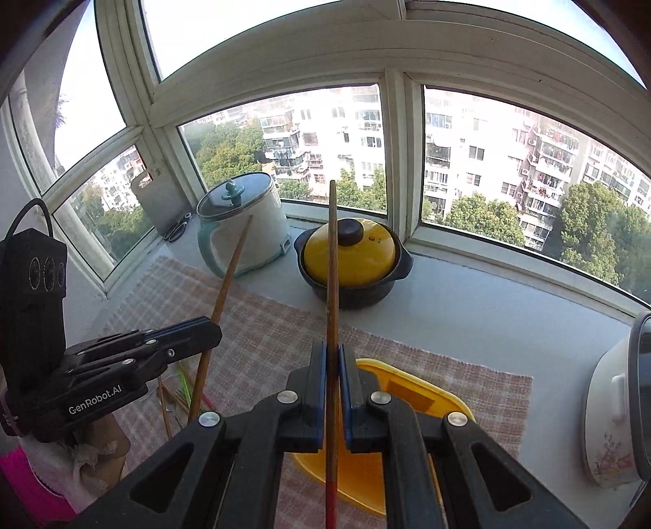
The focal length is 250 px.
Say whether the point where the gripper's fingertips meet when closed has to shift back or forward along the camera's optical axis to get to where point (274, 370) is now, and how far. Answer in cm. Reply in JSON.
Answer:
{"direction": "forward", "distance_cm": 23.3}

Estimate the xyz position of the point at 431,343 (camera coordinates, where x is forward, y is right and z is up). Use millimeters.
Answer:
(348, 156, -90)

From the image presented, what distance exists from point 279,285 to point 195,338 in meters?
0.339

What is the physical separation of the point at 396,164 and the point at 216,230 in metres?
0.331

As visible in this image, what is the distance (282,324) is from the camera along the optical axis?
16.31 inches

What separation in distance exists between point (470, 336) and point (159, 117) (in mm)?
903

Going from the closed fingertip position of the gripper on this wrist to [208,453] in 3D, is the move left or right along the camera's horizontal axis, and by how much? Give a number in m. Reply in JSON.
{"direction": "left", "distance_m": 0.033}

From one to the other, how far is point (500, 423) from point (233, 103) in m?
0.749

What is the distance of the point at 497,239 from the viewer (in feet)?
1.369

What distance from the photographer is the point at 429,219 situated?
0.472 m

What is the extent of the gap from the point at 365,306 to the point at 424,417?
332 millimetres

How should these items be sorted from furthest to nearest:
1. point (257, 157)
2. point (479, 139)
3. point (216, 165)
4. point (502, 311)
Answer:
1. point (216, 165)
2. point (257, 157)
3. point (502, 311)
4. point (479, 139)

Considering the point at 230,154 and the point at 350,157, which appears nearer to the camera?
the point at 350,157

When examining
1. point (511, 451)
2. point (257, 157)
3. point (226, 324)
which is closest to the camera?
point (511, 451)

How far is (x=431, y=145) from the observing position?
1.150ft

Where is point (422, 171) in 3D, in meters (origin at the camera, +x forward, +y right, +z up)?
(0.397, 0.171, 0.201)

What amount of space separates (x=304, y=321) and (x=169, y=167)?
0.680 m

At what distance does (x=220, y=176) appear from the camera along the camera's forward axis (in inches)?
26.62

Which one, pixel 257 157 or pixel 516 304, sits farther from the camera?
pixel 257 157

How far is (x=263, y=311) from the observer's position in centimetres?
43.7

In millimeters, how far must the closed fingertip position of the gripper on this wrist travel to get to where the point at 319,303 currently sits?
302

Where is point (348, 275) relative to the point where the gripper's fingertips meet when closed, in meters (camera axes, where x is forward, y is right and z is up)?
(0.221, 0.028, 0.048)

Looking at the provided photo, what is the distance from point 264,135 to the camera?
0.491 m

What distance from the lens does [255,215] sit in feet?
1.413

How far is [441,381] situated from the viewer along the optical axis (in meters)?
0.305

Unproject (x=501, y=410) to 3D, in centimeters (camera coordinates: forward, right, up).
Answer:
(25.3, 24.2, -17.8)
